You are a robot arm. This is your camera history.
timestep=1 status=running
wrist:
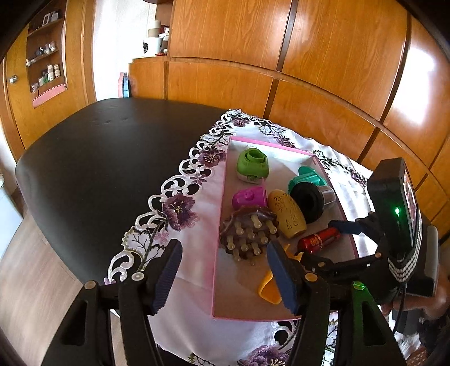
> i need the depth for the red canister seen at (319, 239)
19 centimeters from the camera.
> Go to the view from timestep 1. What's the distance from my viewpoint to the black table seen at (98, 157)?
28 centimeters.
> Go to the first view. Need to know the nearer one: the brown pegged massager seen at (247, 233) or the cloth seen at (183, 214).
The brown pegged massager sits closer.
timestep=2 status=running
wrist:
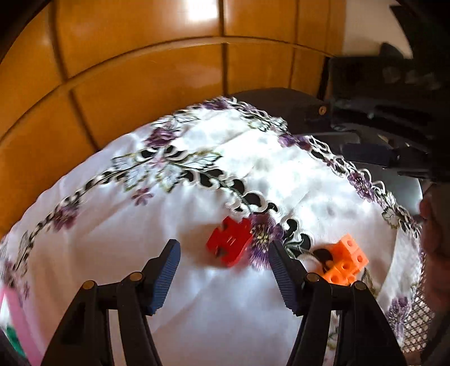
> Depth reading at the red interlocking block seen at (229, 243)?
Close to 15 centimeters.
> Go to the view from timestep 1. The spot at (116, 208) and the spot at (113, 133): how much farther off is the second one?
My estimate is 14 centimeters.
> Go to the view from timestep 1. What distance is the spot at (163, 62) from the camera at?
Roughly 46 centimeters from the viewpoint.
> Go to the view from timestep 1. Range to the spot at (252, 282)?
It's about 17 centimeters away.
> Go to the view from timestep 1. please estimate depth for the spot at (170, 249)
Approximately 10 centimeters.
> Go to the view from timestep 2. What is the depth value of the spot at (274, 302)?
Its depth is about 12 centimeters.
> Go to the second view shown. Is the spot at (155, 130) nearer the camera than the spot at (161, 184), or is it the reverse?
Looks like the spot at (161, 184).
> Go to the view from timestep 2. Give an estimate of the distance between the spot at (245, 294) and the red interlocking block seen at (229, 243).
5 centimeters
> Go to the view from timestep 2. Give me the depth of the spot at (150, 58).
25 centimeters or so.
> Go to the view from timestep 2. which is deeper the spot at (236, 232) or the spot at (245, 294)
Looks like the spot at (236, 232).
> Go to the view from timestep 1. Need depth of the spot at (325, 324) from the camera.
I'd estimate 4 centimeters.
